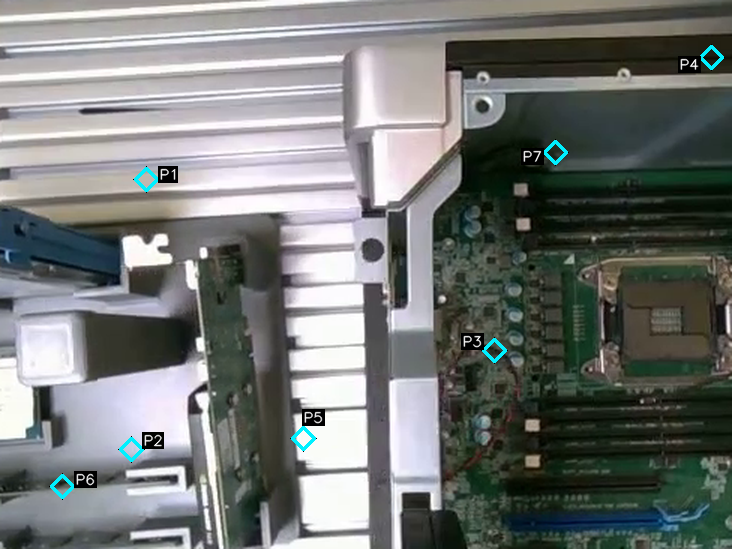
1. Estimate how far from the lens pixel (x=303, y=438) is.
14.6 inches.
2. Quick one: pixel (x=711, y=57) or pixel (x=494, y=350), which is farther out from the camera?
Pixel (x=494, y=350).
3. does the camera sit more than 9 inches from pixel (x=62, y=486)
Yes.
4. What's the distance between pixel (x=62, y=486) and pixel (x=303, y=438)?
5.9 inches.
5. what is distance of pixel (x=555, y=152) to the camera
12.9 inches.
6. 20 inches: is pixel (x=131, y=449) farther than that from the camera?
No.
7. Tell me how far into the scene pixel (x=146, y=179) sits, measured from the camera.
15.4 inches.
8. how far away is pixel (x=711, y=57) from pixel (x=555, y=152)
4.8 inches.
